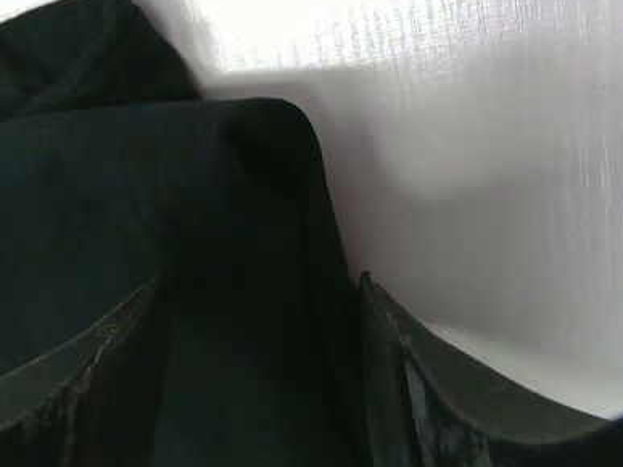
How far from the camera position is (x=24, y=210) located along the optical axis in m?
0.161

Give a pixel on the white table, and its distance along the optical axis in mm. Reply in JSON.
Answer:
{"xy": [606, 68], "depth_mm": 113}

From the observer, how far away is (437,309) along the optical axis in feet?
0.487

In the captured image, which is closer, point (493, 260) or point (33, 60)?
point (493, 260)

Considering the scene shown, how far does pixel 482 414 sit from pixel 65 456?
0.172ft

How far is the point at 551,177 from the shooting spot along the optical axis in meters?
0.125

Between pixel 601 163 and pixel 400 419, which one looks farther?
pixel 601 163

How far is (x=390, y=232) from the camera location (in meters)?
0.146

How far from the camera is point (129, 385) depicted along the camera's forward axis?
111mm

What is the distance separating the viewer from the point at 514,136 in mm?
125

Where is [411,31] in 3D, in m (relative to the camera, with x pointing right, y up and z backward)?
(0.020, 0.040, -0.125)

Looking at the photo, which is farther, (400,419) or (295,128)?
(295,128)

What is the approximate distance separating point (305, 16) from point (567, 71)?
54 mm

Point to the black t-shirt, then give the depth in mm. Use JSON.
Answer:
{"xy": [10, 213], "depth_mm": 163}

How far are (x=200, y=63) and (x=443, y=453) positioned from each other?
0.110 metres

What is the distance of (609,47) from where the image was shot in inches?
4.40

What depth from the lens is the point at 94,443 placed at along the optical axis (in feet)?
0.302

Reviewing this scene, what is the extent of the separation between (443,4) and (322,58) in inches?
1.11

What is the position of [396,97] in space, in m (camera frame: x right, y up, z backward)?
(0.018, 0.028, -0.132)
